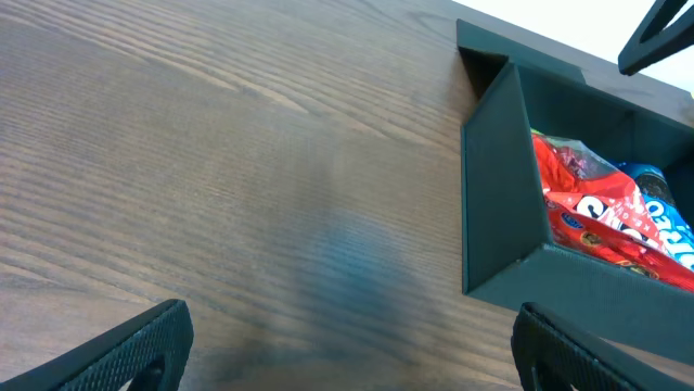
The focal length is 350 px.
<question>Compute the depth of pixel (541, 54) in camera coordinates.
Options: 506 mm | 324 mm</question>
<answer>506 mm</answer>
<question>How far away from the viewer does pixel (331, 224) sit?
Options: 244 mm | 124 mm | 63 mm | 32 mm</question>
<answer>244 mm</answer>
<question>Along the viewing direction, how far away is pixel (78, 53)?
Options: 173 mm | 267 mm | 112 mm</question>
<answer>267 mm</answer>
<question>the camera and pixel (121, 260) less than 100 mm apart?
Options: Yes | No</question>
<answer>No</answer>
